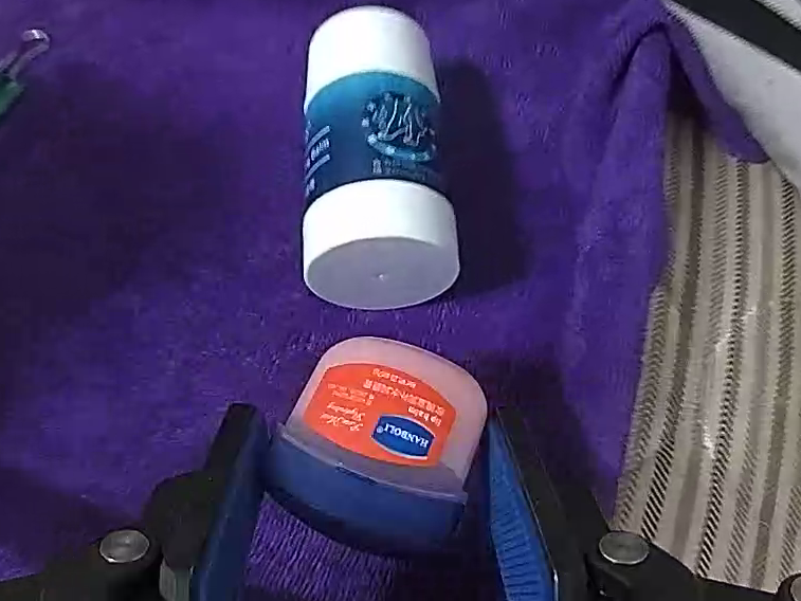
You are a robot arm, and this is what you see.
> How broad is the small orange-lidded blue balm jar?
roughly 3.2cm
